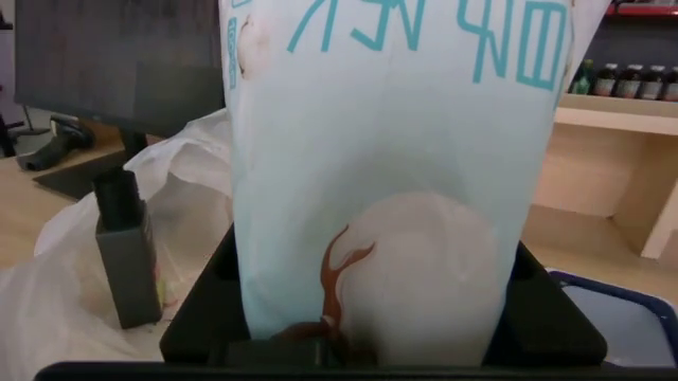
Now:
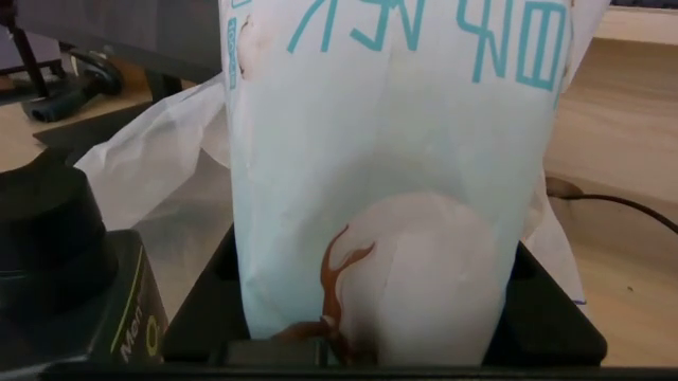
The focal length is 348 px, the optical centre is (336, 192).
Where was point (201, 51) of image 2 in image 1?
[164, 118]
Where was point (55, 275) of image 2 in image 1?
[128, 204]
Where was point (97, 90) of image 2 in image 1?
[74, 145]
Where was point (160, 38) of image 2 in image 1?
[136, 111]
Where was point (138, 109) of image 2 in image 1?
[110, 156]
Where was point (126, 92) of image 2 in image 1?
[98, 145]
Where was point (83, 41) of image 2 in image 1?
[75, 113]
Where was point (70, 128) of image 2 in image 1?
[60, 173]
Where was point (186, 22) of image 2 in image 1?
[154, 102]
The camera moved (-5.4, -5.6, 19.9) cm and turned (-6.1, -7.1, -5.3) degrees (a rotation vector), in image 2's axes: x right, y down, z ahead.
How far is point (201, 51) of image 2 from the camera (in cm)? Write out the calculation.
In image 1: (164, 118)
Lens distortion: small
With the camera's turn undone = (164, 118) rotated by (6.1, 7.1, 5.3) degrees = (219, 70)
Parallax in y = 70 - 51 = 19 px
Pixels from centre = 70 - 192 = -122 px
Depth = (focal length * move down - pixels from centre * move ahead) / parallax = (348 * (-5.6) - (-122) * 19.9) / 19 = (-1948.8 - (-2427.8)) / 19 = 479 / 19 = 25.2 cm
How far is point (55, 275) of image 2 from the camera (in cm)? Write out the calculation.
In image 1: (128, 204)
Lens distortion: small
With the camera's turn undone = (128, 204) rotated by (6.1, 7.1, 5.3) degrees = (183, 151)
Parallax in x = 183 - 55 = 128 px
Pixels from centre = 183 - 336 = -153 px
Depth = (focal length * move right - pixels from centre * move ahead) / parallax = (348 * (-5.4) - (-153) * 19.9) / 128 = (-1879.2 - (-3044.7)) / 128 = 1165.5 / 128 = 9.1 cm
